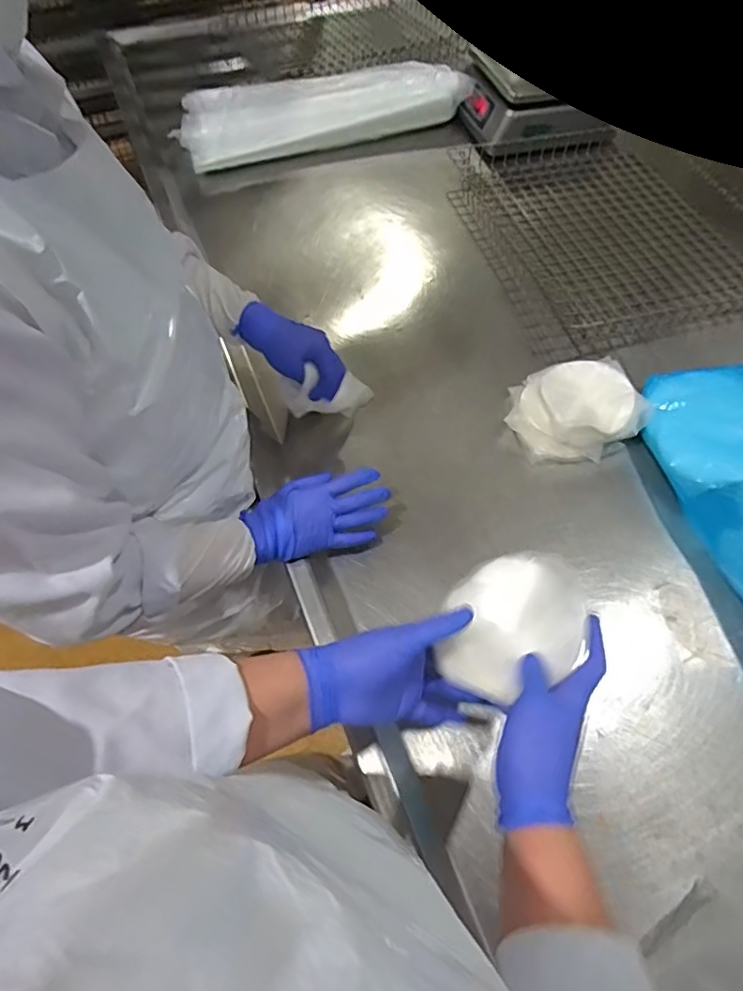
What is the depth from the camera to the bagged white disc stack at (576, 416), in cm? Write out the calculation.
Edge pixels: (505, 416), (647, 415)
Actual size across the view: about 18.9 cm
Size in pixels = sqrt((647 - 505)^2 + (416 - 415)^2) = 142 px
Focal length: about 570 px
Depth = focal length * actual size / size in pixels = 570 * 18.9 / 142 = 75.9 cm
